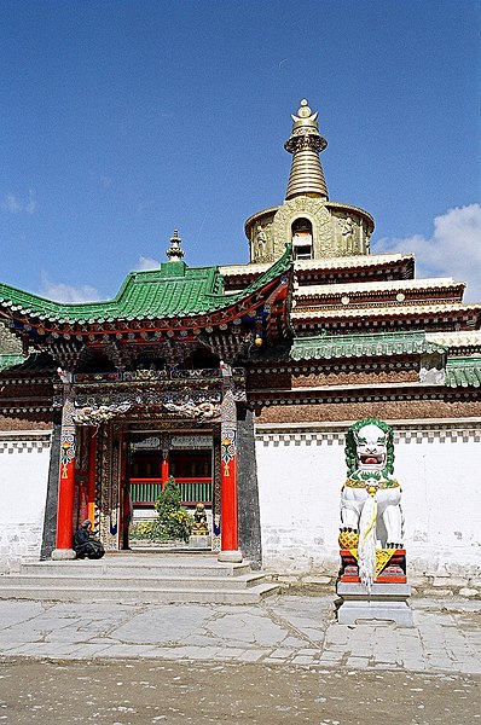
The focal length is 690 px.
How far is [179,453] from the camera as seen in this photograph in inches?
743

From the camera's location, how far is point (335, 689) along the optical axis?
6.88 m

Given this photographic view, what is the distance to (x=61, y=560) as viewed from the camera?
15.7m

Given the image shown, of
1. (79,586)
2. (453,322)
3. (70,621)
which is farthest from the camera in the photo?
(453,322)

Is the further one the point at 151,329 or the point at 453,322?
the point at 453,322

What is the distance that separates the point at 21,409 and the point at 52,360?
1.40m

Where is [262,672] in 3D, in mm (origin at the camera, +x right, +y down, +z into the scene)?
(246, 3409, 7629)

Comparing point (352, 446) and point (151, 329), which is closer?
point (352, 446)

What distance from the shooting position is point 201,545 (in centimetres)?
1778

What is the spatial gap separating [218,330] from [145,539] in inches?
254

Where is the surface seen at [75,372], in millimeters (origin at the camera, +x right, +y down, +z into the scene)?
(-3942, 245, 16578)

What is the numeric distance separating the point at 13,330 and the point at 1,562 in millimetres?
5565

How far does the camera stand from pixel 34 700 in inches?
253

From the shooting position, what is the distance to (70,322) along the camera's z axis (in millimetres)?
15289

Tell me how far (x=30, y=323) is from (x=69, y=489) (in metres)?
3.93

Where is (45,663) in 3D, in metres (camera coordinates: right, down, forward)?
(-2.25, 3.47, 7.99)

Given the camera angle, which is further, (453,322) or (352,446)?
(453,322)

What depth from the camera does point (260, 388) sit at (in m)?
16.2

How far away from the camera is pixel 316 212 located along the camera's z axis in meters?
26.6

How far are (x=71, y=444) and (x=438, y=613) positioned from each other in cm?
882

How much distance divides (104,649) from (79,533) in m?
7.65

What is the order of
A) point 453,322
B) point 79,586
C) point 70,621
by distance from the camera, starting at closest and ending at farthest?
point 70,621
point 79,586
point 453,322

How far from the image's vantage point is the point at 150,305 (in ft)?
56.0
